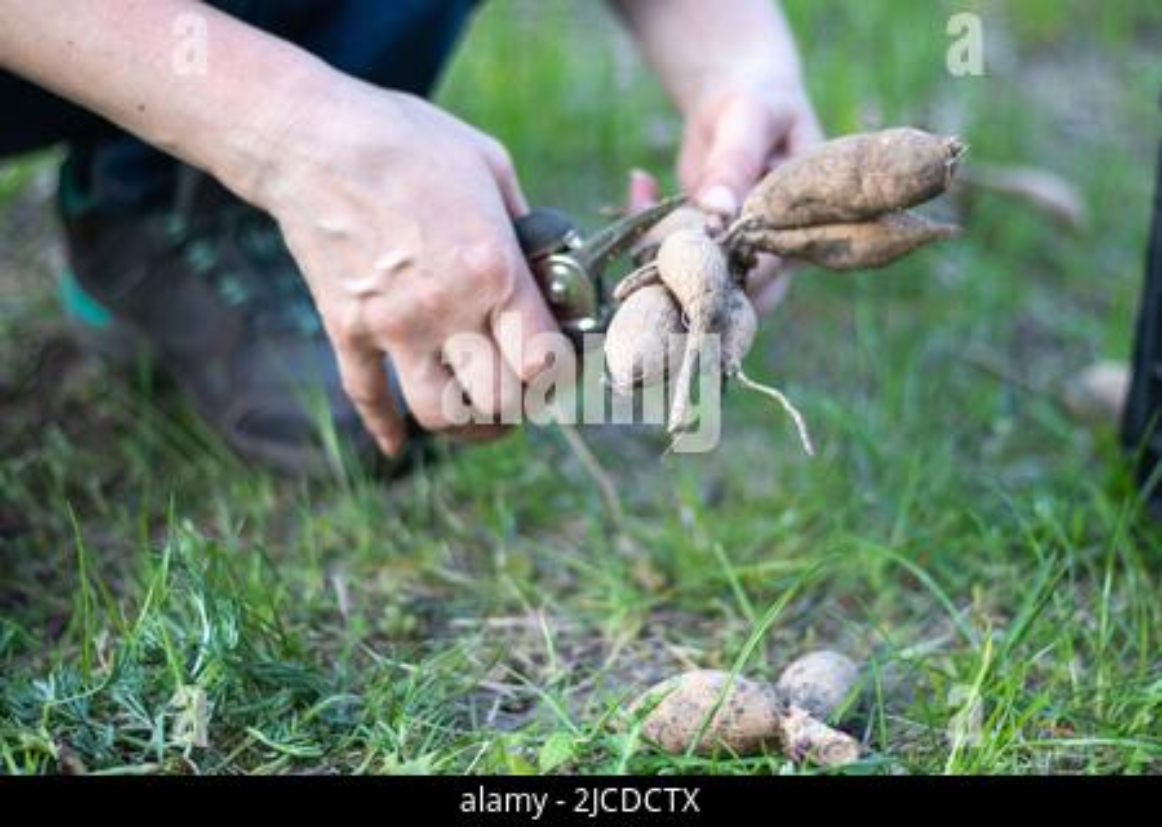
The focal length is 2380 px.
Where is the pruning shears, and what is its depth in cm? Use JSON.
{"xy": [582, 262], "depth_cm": 105.4}
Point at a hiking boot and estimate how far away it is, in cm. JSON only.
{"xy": [215, 316], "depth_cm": 133.2}
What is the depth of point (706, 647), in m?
1.122
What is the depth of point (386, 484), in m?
1.274
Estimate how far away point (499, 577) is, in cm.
117.9
